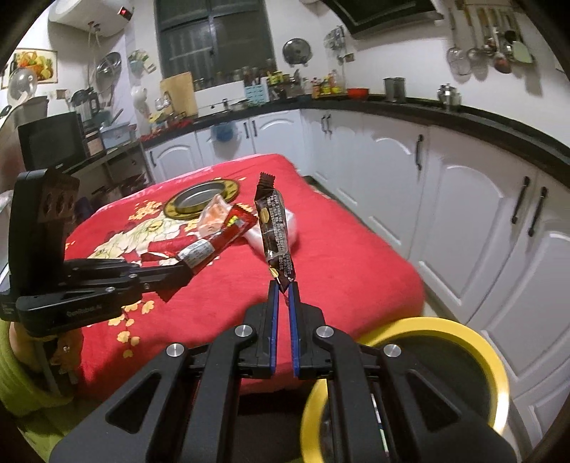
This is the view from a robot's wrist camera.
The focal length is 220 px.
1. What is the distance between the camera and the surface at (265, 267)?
11.6 in.
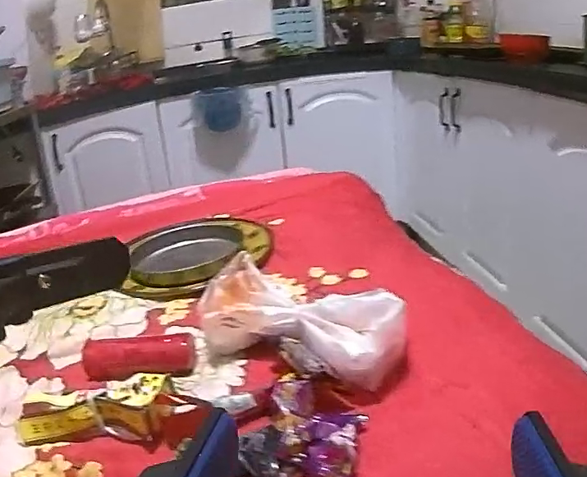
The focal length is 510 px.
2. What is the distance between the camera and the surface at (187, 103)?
64.9 in.
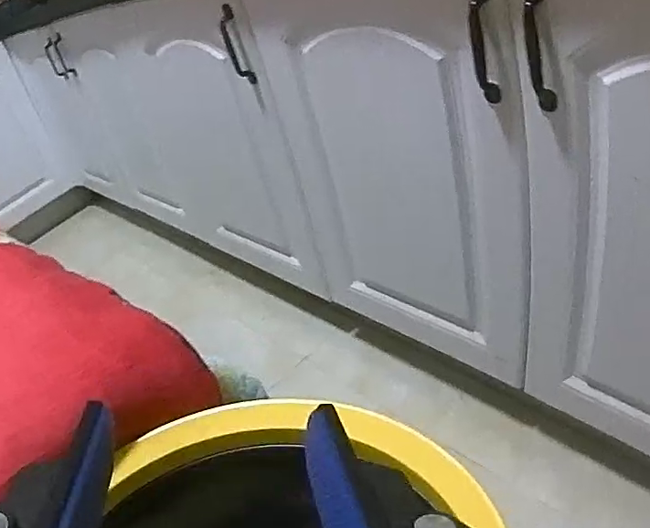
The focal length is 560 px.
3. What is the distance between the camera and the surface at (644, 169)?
17.9 in.
